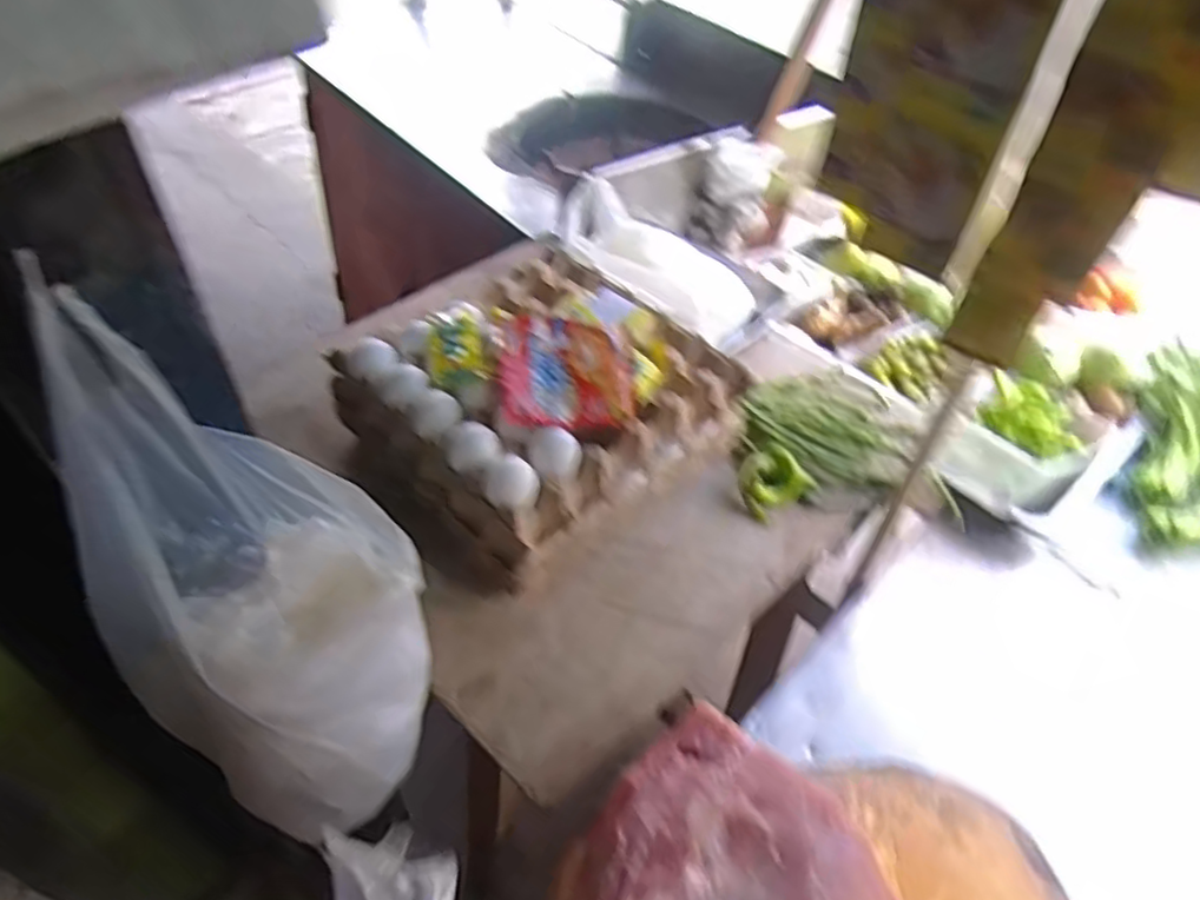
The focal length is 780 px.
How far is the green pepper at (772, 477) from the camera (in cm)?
77.7
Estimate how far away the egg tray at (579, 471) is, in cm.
75.9
